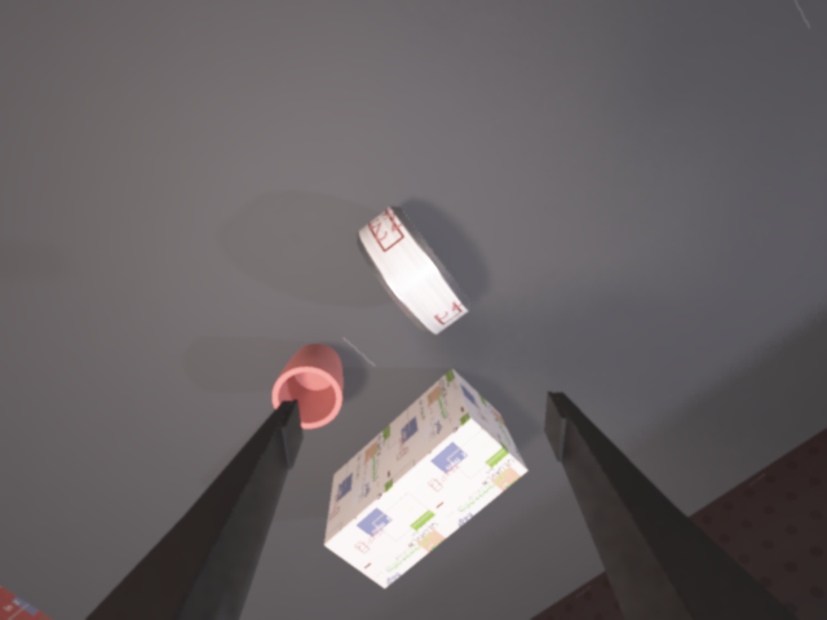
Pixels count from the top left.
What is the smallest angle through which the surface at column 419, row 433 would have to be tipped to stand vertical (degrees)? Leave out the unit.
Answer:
0
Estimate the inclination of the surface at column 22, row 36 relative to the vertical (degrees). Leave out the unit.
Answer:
90
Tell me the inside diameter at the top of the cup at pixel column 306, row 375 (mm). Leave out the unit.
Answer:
39
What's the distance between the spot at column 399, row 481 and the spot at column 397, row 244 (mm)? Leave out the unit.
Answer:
160
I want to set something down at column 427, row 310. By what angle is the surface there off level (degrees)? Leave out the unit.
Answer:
21
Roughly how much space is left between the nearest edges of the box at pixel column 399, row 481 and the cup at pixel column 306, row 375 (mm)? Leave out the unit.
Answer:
56
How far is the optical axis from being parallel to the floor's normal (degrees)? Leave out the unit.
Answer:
18
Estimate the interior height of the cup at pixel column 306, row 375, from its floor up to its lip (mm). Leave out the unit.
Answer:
45
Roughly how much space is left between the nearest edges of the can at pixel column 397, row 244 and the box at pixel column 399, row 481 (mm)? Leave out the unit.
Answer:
53
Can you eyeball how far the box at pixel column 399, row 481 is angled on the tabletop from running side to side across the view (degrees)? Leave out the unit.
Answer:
44
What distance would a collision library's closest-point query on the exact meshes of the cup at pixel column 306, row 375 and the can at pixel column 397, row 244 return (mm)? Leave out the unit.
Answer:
70
